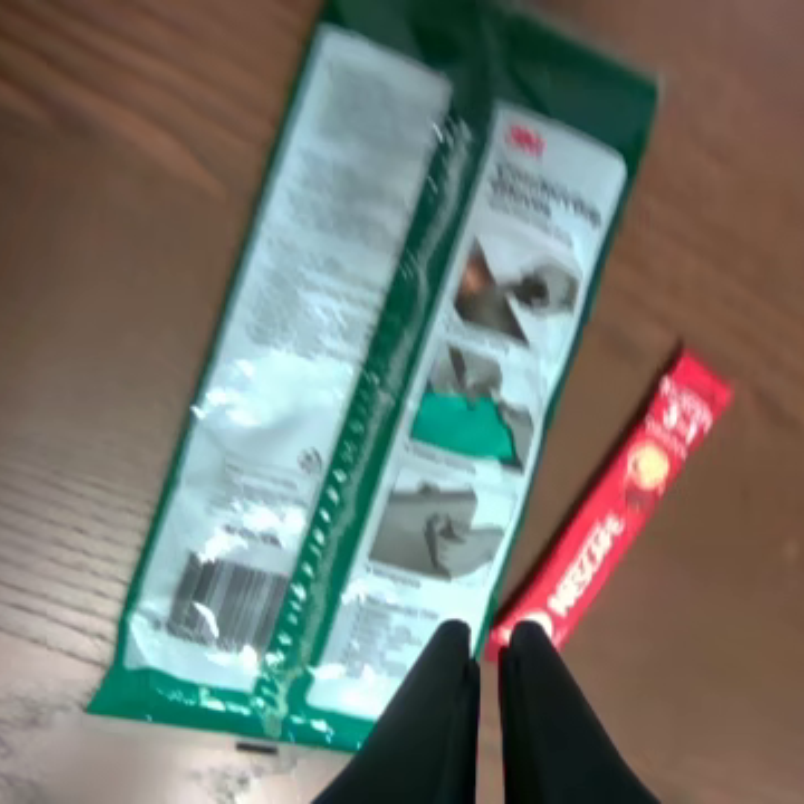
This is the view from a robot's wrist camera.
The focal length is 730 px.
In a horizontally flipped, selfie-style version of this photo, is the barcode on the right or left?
right
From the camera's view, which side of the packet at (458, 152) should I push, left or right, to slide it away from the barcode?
left
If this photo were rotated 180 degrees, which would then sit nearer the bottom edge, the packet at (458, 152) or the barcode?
the packet
